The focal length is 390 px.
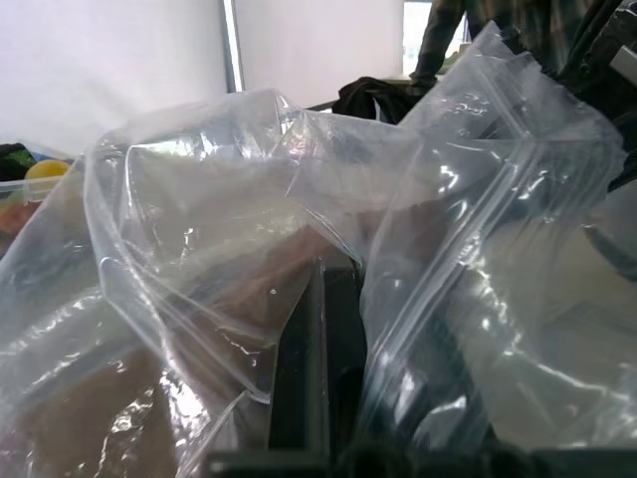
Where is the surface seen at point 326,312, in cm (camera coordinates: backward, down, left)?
(-7.1, 1.3, -0.1)

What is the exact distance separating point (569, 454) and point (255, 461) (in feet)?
0.115

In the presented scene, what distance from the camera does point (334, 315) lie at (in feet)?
0.231

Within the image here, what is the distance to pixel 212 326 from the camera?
0.098 m

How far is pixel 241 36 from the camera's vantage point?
0.939 m

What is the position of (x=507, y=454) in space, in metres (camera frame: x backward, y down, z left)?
(-0.043, 0.024, -0.021)

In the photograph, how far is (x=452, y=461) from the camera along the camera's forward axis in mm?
44

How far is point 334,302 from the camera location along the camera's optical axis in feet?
0.239

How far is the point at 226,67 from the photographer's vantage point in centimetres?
91.3

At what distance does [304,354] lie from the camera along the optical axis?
65mm

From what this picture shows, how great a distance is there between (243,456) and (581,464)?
0.121 feet

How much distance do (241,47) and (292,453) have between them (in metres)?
1.047

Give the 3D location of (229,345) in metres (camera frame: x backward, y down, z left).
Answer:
(-0.095, 0.026, 0.022)

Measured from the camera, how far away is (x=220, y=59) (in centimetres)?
89.5

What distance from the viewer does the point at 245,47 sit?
3.134 feet

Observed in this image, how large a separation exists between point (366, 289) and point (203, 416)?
5.0cm
